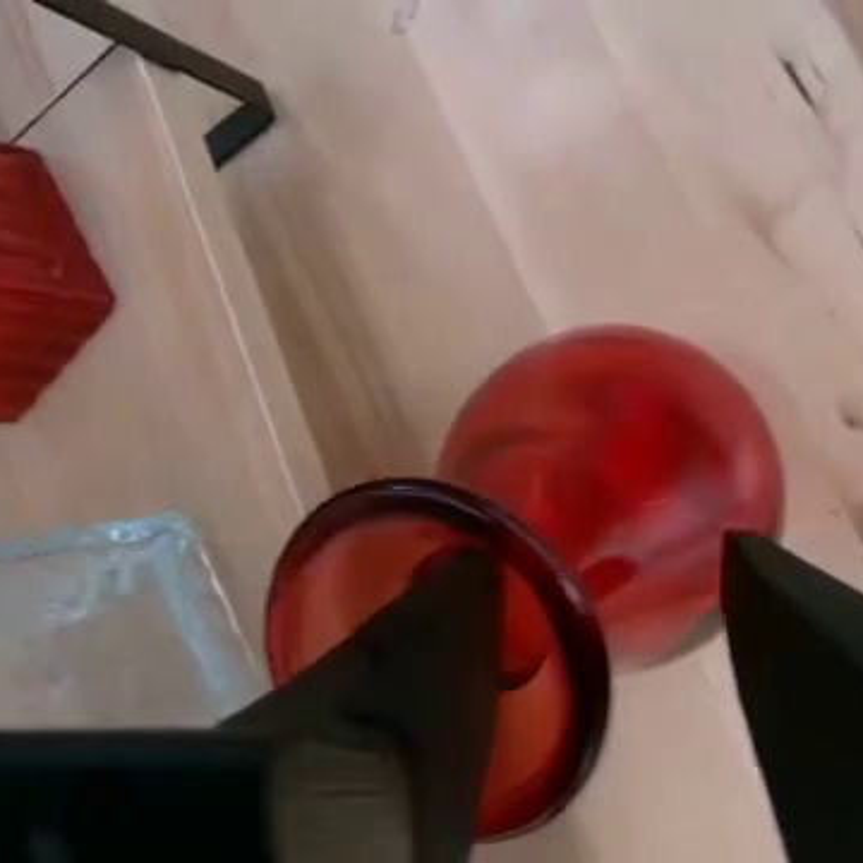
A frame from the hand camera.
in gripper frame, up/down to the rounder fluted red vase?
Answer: 9 mm up
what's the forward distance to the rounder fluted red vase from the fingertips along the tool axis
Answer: 15 mm
